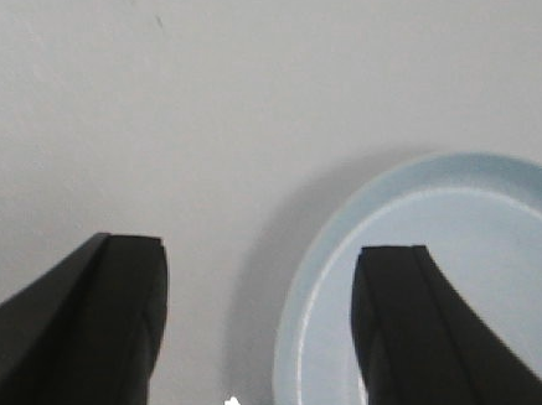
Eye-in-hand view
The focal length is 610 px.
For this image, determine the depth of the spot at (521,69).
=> About 28.2 cm
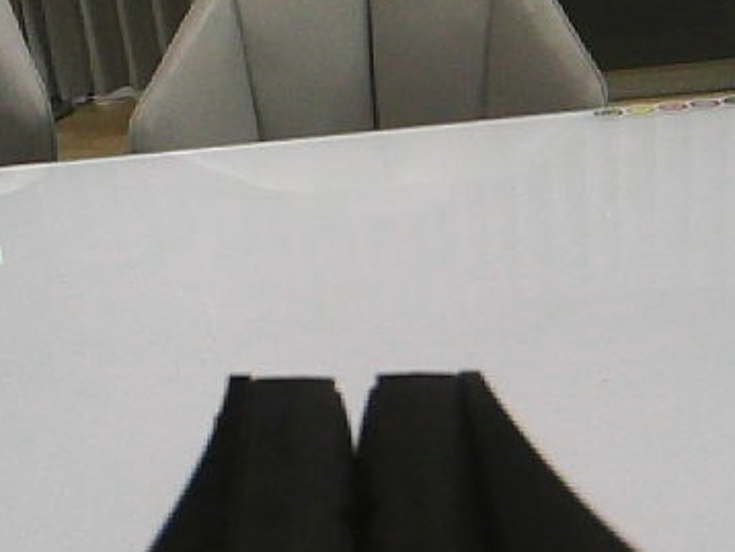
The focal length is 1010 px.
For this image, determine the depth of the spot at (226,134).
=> About 104.7 cm
